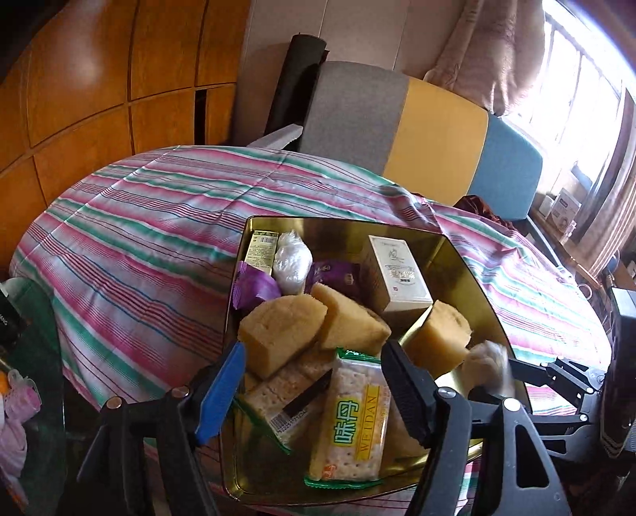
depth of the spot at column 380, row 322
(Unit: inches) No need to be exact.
8 in.

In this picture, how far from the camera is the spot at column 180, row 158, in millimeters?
493 mm.

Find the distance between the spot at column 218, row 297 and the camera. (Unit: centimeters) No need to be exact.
25 cm.

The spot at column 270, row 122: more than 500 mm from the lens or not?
Yep.

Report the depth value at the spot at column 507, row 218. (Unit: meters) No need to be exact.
0.86 m.

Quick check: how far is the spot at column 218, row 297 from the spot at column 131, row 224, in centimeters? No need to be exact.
23 cm.

